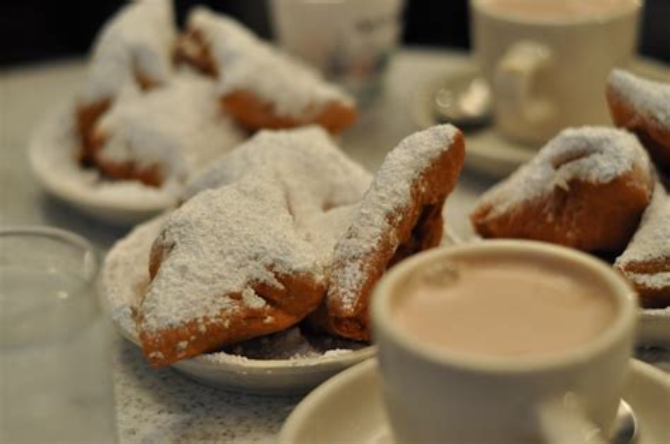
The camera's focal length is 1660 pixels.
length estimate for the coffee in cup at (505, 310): 73 mm
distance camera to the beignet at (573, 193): 709 mm
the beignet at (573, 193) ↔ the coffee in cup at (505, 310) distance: 169 mm
